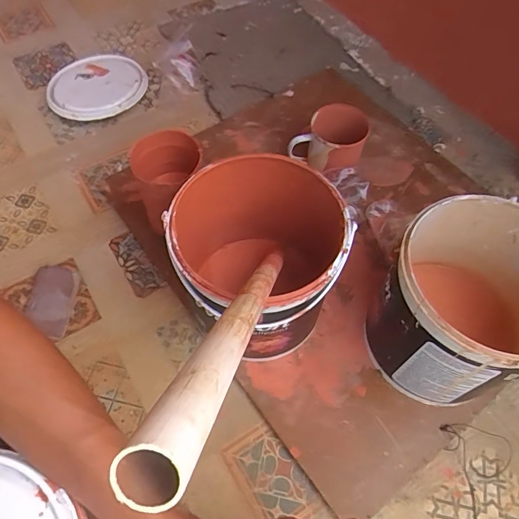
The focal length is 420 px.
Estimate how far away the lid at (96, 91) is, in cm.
76.1
